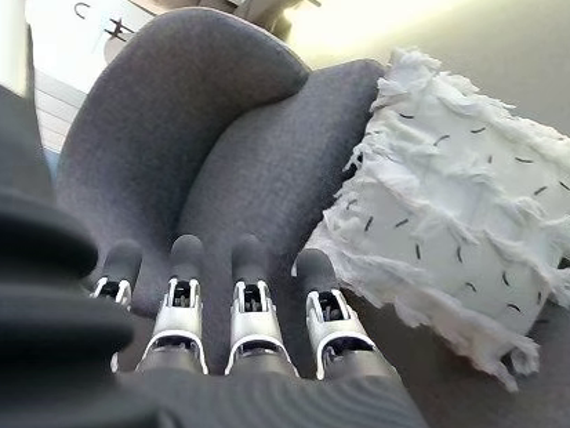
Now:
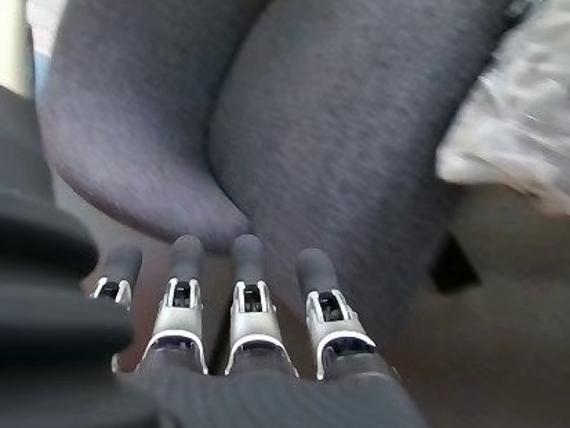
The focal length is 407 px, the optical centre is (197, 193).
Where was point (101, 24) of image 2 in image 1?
[101, 135]
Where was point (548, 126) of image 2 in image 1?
[353, 246]
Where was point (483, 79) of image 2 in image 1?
[325, 212]
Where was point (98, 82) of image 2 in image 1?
[94, 178]
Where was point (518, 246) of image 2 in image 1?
[399, 327]
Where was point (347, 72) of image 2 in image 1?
[257, 193]
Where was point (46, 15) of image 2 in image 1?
[64, 109]
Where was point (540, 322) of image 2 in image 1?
[413, 390]
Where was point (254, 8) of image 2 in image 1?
[217, 129]
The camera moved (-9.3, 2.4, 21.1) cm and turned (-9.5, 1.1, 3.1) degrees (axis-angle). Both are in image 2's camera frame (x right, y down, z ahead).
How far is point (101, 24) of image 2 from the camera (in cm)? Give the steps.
Match in image 1: (101, 135)
Lens distortion: small
Without the rotation = (101, 135) rotated by (9.5, -1.1, -3.1) degrees = (84, 69)
Shift in y = 69 - 24 = 45 px
Pixels from centre = 69 - 193 = -124 px
Depth = (focal length × move down - pixels from centre × move ahead) / shift = (407 × 2.4 - (-124) × 21.1) / 45 = (976.8 - (-2616.4)) / 45 = 3593.2 / 45 = 79.8 cm
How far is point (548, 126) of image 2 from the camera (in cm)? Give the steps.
Match in image 1: (353, 246)
Lens distortion: small
Without the rotation = (353, 246) rotated by (9.5, -1.1, -3.1) degrees = (344, 170)
Shift in x = 344 - 548 = -204 px
Pixels from centre = 344 - 197 = 147 px
Depth = (focal length × move right - pixels from centre × move ahead) / shift = (407 × (-9.3) - 147 × 21.1) / (-204) = (-3785.1 - 3101.7) / (-204) = -6886.8 / (-204) = 33.8 cm
